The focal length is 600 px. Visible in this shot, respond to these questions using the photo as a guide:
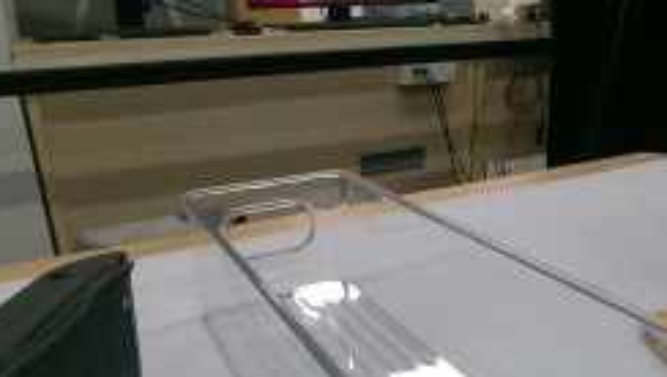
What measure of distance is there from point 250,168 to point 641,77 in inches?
40.19

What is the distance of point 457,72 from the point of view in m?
1.728

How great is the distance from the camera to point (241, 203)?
0.331 meters

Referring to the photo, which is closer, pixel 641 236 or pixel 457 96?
pixel 641 236

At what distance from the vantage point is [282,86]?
1.534 metres

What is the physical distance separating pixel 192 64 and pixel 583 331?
103.5 centimetres

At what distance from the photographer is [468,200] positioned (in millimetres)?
531

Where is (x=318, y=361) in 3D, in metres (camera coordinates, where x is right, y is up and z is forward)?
(-0.004, -0.049, 0.164)

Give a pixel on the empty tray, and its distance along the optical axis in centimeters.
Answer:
(263, 189), 33.7 centimeters

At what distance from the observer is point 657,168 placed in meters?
0.618

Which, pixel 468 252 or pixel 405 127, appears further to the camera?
pixel 405 127

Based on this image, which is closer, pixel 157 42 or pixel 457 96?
pixel 157 42

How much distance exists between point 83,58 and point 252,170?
47.5cm

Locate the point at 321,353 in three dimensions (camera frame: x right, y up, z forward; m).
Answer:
(-0.003, -0.045, 0.158)

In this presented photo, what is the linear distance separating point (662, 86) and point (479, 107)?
0.499m

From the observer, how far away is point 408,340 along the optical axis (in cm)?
30.2

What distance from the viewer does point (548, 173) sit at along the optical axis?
2.265 feet

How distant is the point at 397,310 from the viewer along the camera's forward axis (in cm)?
31.8
